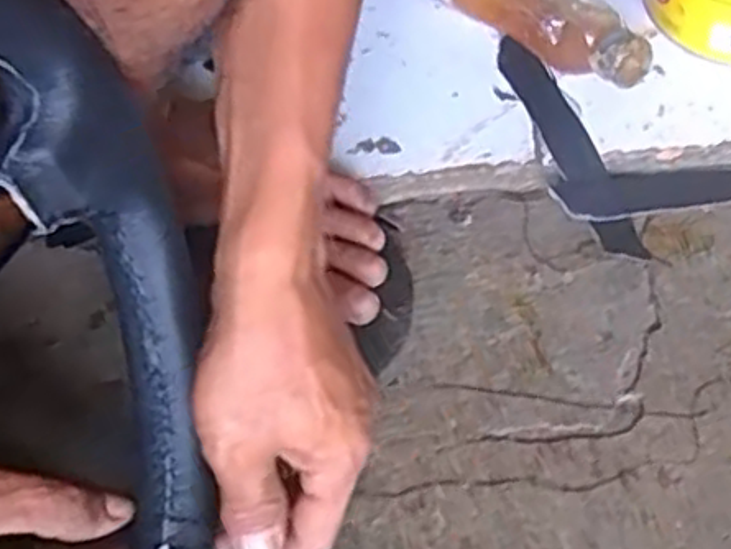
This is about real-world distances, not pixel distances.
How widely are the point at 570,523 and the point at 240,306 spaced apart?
18.8 centimetres

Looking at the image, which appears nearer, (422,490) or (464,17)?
(422,490)

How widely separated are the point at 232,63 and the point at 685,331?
0.271 metres

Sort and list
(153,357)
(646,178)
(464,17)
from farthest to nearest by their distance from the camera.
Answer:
(464,17), (646,178), (153,357)

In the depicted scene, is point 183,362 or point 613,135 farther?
point 613,135

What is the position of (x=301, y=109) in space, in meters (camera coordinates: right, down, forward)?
(-0.024, -0.069, 0.391)

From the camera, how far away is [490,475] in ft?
1.521

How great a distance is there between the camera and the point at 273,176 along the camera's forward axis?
1.284 ft

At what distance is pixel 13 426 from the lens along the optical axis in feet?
1.739

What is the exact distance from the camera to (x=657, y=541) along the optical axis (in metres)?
0.426

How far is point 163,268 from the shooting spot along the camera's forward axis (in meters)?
0.448

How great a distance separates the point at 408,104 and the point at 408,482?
0.250 metres

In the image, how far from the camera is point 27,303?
1.896ft

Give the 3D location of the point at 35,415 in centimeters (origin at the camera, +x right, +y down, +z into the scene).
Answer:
(-16.0, 6.9, 53.4)

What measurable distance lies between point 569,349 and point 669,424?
0.222 ft

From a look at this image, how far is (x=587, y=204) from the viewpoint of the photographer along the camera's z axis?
0.535 m

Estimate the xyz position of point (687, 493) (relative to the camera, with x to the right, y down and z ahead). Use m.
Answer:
(0.156, 0.107, 0.436)

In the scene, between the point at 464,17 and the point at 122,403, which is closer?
the point at 122,403

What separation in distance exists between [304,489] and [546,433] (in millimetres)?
126

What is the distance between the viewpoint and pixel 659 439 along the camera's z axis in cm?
45.5

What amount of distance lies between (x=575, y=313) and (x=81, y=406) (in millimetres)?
264

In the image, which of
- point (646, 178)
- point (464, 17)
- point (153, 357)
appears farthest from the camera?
point (464, 17)

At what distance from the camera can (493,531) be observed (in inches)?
17.60
